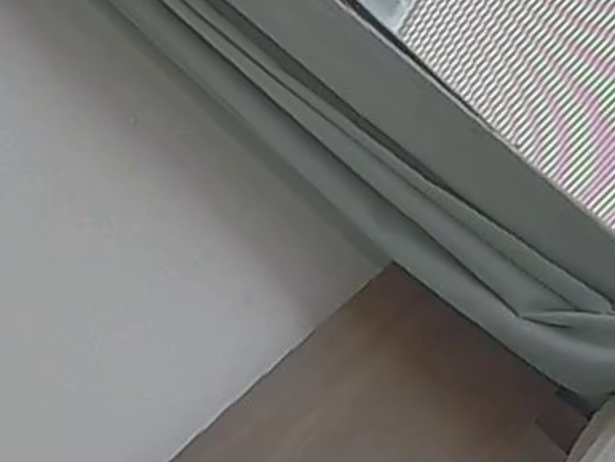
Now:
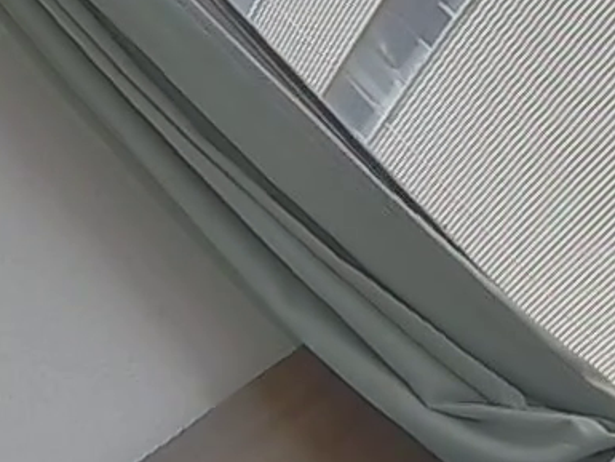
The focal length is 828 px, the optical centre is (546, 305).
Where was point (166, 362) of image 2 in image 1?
[263, 289]
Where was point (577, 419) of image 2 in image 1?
out of view
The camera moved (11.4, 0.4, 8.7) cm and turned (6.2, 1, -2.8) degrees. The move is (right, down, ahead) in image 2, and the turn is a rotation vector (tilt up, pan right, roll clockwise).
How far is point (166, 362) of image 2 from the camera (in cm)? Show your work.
Match in image 1: (263, 289)
Lens distortion: too large to triangulate
Depth ≈ 130.5 cm
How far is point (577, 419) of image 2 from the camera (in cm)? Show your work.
Match in image 1: out of view, so can't triangulate
Depth ≈ 126.5 cm
